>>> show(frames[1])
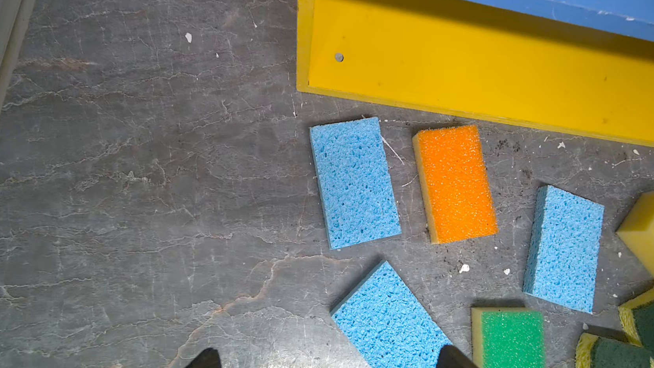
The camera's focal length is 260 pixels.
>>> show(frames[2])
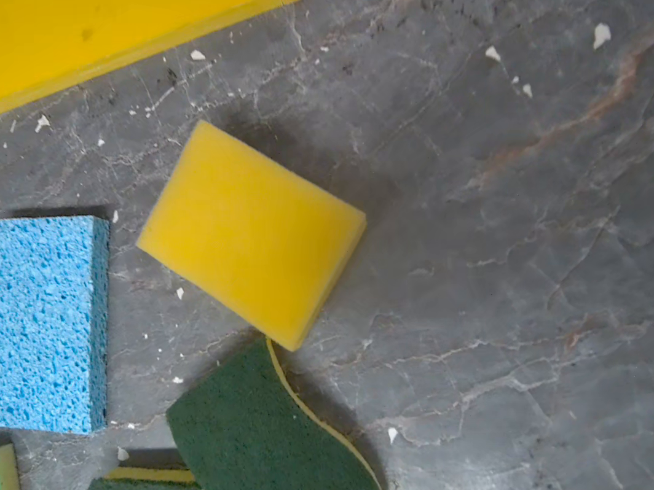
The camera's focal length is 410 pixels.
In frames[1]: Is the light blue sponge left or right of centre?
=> right
